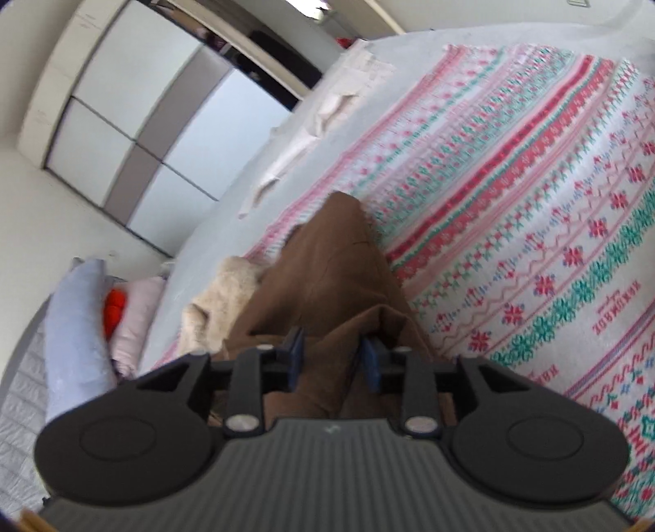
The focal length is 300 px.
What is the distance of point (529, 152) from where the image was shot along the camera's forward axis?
0.201 m

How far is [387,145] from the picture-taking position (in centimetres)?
40.2

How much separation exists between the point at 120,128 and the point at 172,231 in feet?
3.103

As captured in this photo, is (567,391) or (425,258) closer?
(567,391)

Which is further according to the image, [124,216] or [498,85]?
[124,216]

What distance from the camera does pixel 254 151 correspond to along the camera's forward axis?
1945mm

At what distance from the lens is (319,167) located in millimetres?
562

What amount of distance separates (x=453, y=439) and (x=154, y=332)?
124.2 centimetres

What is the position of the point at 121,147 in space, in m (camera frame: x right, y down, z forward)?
(-1.547, -0.867, 1.701)

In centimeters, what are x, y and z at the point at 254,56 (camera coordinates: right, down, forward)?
(-51.5, -136.7, 159.2)

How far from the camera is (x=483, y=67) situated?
12.14 inches

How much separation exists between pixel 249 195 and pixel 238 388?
828 mm

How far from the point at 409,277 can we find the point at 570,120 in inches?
7.95

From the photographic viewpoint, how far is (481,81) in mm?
298

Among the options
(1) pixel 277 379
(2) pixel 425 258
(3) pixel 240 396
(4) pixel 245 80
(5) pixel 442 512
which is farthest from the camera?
(4) pixel 245 80

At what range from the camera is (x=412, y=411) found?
6.2cm

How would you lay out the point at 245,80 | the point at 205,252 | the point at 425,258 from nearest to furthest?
the point at 425,258
the point at 205,252
the point at 245,80

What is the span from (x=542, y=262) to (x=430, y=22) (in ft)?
5.664

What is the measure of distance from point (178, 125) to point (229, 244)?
1521mm

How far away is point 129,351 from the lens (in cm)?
97.6

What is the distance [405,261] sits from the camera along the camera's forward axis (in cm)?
25.7

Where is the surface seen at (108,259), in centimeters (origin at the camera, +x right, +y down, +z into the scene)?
(-166.8, -4.2, 180.1)

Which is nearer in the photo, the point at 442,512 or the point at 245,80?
the point at 442,512
